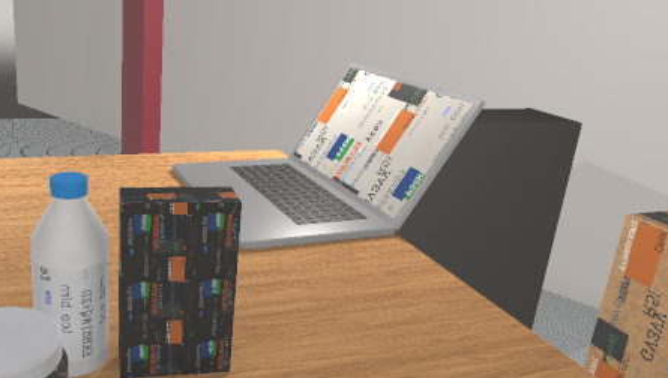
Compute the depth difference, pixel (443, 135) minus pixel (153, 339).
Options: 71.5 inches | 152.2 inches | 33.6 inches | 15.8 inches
15.8 inches
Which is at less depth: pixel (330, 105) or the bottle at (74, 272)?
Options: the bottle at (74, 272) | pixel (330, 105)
the bottle at (74, 272)
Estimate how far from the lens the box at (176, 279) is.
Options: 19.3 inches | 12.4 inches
19.3 inches
